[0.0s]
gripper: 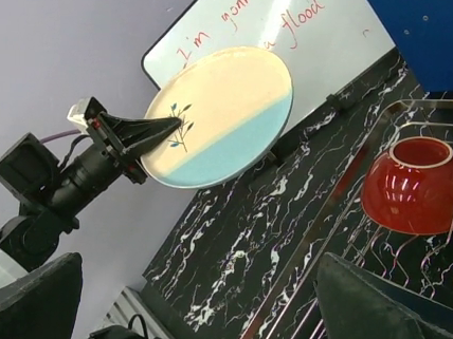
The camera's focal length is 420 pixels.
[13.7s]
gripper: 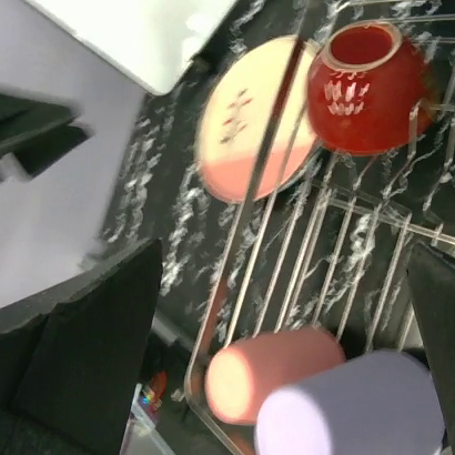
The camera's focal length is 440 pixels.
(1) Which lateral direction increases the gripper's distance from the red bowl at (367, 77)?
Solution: Left
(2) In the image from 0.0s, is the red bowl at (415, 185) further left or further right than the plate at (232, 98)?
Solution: Right
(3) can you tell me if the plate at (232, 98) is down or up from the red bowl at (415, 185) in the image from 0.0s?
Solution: Up
